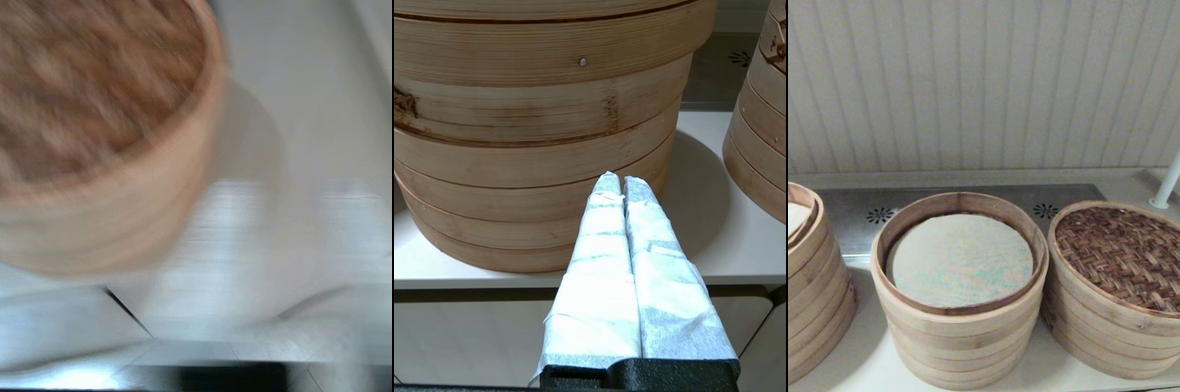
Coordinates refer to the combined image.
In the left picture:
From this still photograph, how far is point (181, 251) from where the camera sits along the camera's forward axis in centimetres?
38.5

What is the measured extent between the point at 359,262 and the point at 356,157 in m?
0.140

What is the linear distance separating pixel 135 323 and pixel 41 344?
85mm

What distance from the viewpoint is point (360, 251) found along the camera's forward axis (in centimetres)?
38.2

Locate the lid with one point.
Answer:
(46,82)

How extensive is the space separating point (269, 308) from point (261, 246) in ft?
0.222

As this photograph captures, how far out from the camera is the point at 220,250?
0.384 m

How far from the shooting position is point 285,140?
442mm

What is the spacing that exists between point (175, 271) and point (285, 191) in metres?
0.157

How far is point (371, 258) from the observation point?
0.379 metres

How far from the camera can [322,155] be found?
0.432 m

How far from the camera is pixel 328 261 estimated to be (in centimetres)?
37.8

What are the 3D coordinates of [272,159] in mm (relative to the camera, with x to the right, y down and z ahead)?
(97, -45, 432)

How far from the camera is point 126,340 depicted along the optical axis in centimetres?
34.7

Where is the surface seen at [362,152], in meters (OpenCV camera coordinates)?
(0.217, -0.057, 0.432)
